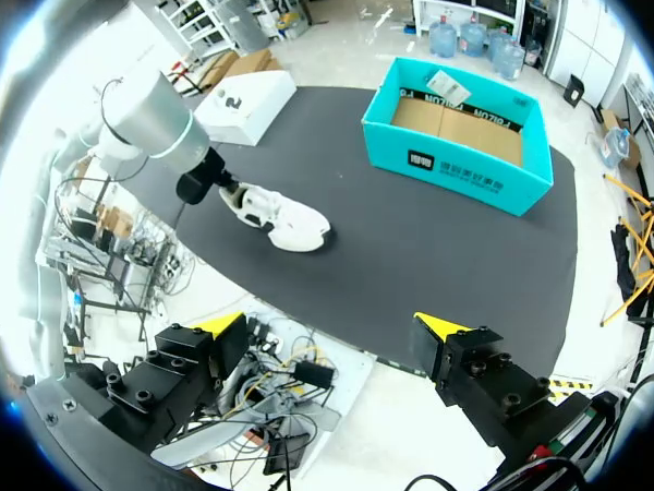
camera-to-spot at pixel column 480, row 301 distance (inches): 16
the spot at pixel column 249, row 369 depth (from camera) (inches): 42
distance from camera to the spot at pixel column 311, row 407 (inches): 35
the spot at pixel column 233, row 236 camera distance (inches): 24
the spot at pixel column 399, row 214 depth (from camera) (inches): 19
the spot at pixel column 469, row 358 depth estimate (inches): 3
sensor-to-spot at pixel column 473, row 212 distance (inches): 18
